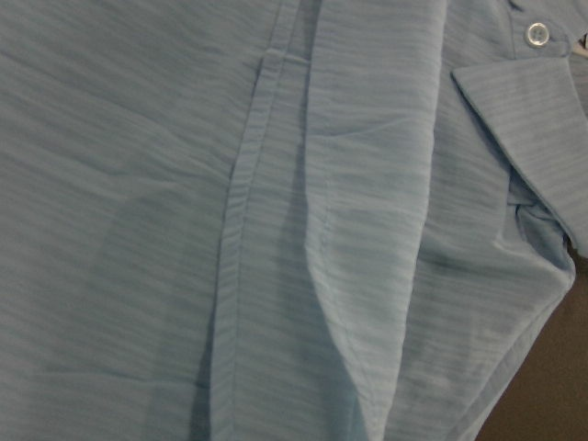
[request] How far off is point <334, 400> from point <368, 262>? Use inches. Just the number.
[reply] 2.1
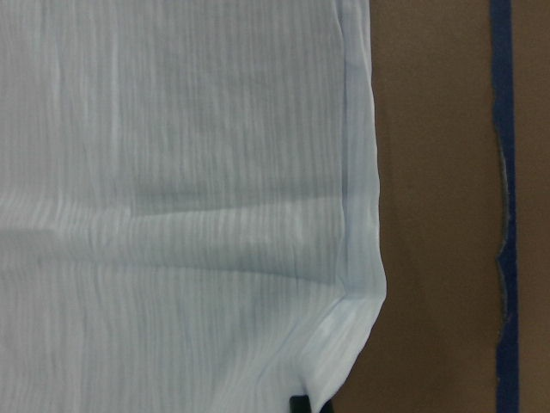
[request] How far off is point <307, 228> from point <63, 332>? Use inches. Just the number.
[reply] 5.5
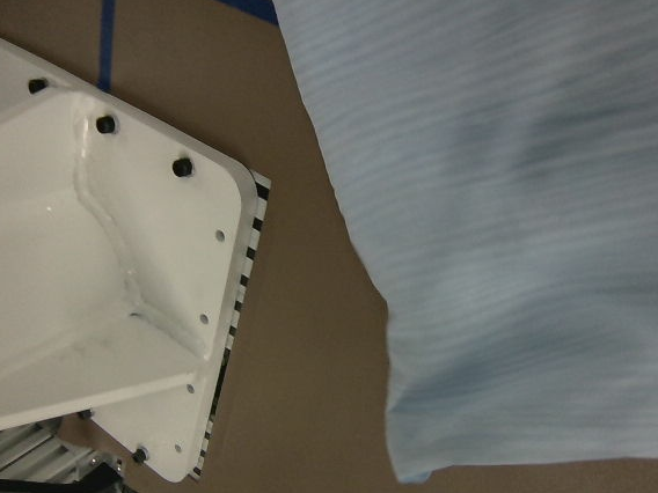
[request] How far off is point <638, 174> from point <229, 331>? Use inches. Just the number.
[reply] 9.6
